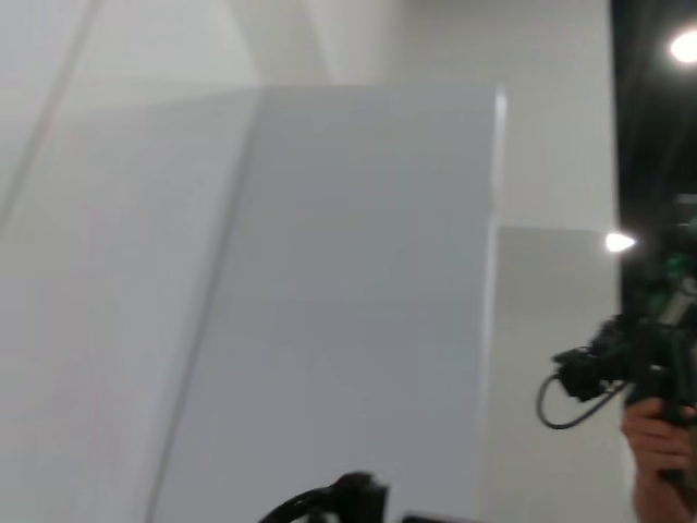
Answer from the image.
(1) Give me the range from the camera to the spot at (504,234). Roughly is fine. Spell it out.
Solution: One hundred ninety-two centimetres.
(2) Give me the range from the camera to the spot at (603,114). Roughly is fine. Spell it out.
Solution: Two hundred seven centimetres.
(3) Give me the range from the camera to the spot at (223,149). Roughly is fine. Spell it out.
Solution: Ninety-seven centimetres.
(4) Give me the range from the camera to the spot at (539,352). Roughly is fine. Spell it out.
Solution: One hundred seventy-six centimetres.
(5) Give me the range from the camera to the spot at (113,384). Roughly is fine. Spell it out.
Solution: Seventy-seven centimetres.
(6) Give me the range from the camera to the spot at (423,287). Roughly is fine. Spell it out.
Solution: Eighty-nine centimetres.
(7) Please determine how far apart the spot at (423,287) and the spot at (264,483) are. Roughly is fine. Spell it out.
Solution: Thirty-three centimetres.
